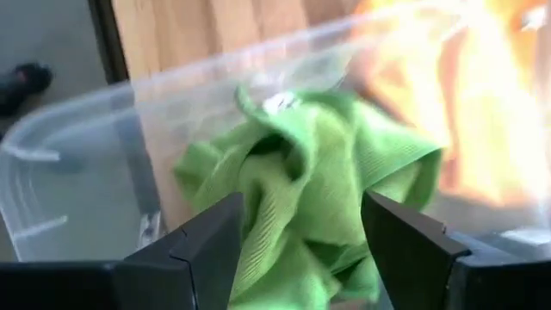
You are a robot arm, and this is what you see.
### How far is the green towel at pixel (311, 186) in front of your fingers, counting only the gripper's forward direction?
2.0 in

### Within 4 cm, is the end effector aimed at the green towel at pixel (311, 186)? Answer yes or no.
yes

